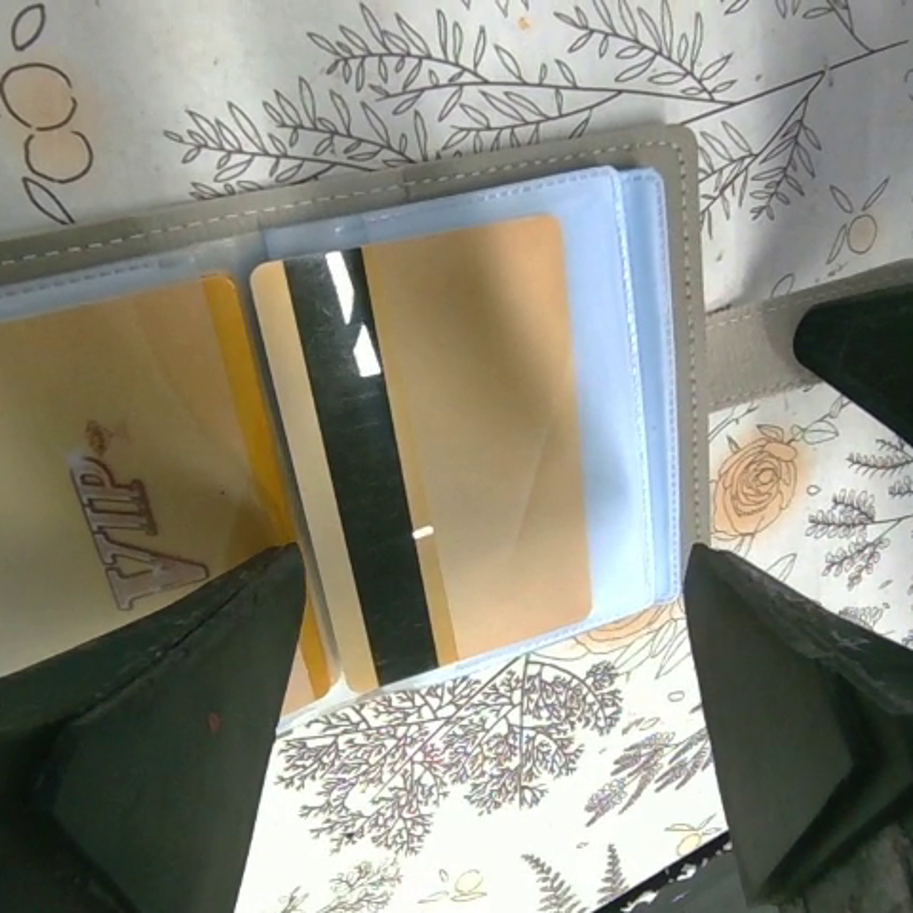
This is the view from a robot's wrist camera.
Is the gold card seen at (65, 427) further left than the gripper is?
yes
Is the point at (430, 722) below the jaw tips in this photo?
yes
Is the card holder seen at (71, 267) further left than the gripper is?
yes
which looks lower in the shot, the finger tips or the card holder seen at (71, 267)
the finger tips
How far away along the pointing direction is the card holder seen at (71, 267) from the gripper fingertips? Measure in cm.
2.4
